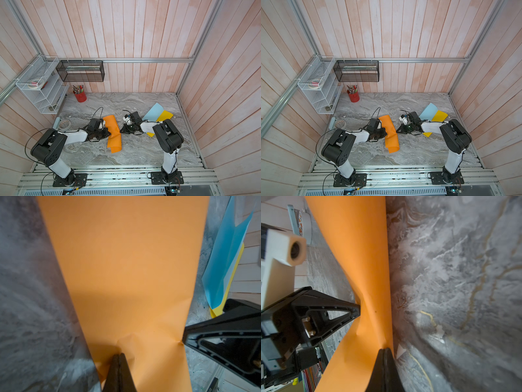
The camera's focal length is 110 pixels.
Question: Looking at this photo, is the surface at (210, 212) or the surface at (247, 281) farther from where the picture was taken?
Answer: surface at (247, 281)

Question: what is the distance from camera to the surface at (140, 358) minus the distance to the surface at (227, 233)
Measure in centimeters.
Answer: -20.9

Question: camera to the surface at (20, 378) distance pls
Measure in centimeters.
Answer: 5.1

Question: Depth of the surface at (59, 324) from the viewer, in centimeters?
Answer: 6.2

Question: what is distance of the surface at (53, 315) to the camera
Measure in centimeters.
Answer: 5.9

